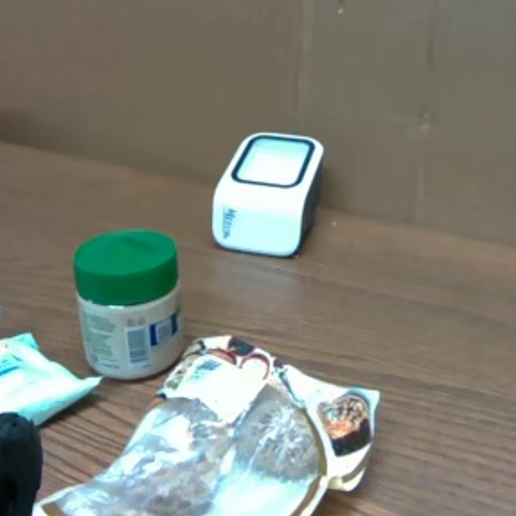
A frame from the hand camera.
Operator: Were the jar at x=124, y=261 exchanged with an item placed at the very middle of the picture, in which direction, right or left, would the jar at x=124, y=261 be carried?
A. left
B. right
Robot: B.
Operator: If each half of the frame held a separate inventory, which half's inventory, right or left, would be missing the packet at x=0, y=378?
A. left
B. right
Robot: B.
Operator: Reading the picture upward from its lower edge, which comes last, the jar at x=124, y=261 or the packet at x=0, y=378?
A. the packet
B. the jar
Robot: B.
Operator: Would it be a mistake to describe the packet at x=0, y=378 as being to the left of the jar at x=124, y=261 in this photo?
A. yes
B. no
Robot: B.
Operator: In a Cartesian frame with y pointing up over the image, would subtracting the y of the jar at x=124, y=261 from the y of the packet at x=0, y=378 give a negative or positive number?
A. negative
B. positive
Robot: A.
